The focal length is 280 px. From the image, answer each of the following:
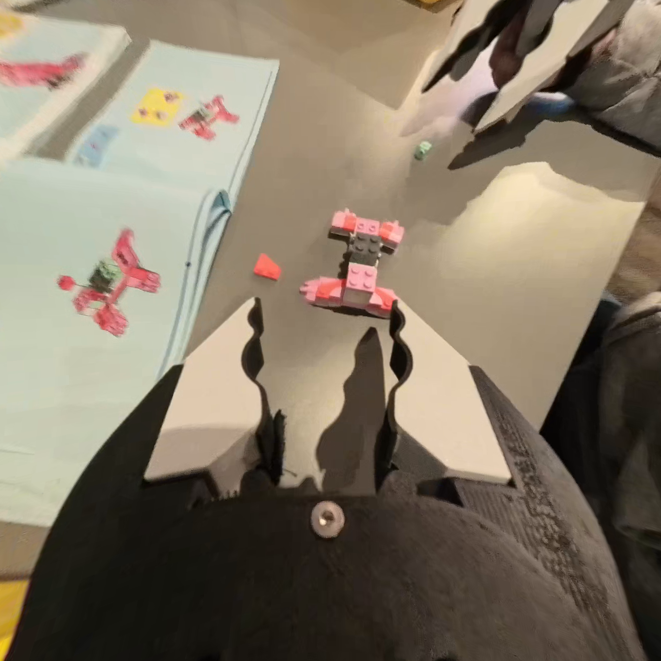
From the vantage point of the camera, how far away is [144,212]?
0.541ft

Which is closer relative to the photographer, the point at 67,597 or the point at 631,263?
the point at 67,597

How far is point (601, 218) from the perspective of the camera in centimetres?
23.4

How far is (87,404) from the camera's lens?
14.6 cm

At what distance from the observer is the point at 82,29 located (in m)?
0.267

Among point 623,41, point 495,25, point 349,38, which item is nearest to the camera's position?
point 495,25

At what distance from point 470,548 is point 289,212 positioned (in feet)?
0.693

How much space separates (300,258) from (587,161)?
0.958ft

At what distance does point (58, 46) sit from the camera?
25.4 centimetres

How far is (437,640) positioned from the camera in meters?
0.038

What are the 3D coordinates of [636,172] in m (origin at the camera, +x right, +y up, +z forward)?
(0.287, 0.148, 0.260)

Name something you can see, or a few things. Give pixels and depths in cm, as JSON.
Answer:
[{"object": "open pale blue instruction booklet", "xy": [89, 286], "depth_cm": 16.0}, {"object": "small mint-green brick", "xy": [423, 149], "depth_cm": 23.6}, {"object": "half-built pink lego model", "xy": [354, 264], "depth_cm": 16.0}]

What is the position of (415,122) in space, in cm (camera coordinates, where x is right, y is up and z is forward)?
(8.0, 19.6, 26.2)

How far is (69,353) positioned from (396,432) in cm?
18.1

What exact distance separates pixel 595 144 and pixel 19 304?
0.480 m

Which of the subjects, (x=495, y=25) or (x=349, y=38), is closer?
(x=495, y=25)

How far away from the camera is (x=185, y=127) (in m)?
0.230

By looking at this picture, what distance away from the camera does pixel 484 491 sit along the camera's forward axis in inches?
2.30
